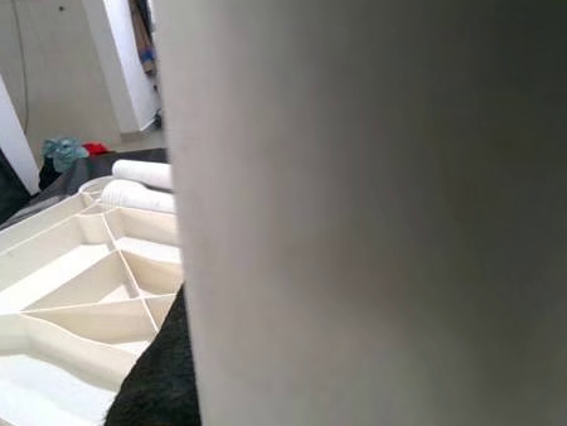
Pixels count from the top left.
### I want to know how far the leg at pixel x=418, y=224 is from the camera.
5.5cm.

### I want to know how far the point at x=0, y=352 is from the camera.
38.2cm.

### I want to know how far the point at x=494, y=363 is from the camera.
5.7cm.

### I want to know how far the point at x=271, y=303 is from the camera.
6.0cm.

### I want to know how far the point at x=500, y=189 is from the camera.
5.3cm.

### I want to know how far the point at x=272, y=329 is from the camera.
6.1cm.

